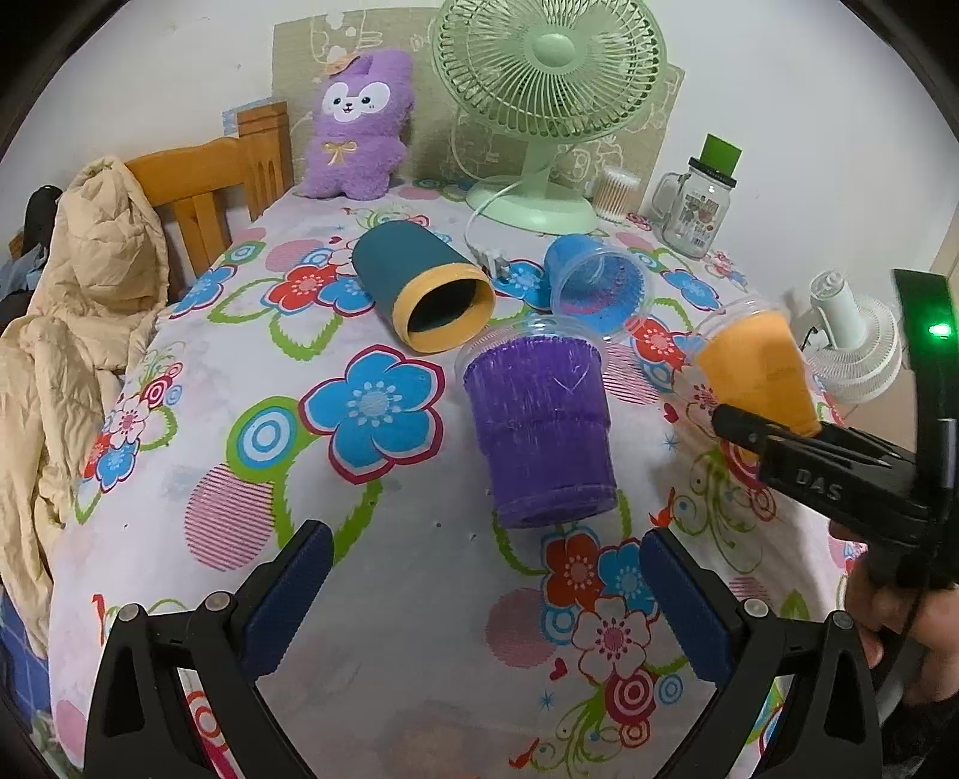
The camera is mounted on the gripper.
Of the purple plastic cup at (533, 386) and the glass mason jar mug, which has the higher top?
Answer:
glass mason jar mug
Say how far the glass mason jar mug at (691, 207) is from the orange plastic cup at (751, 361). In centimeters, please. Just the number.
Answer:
36.5
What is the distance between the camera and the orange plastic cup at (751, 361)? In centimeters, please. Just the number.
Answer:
15.6
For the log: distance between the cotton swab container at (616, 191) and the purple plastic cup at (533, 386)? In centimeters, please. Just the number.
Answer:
44.0
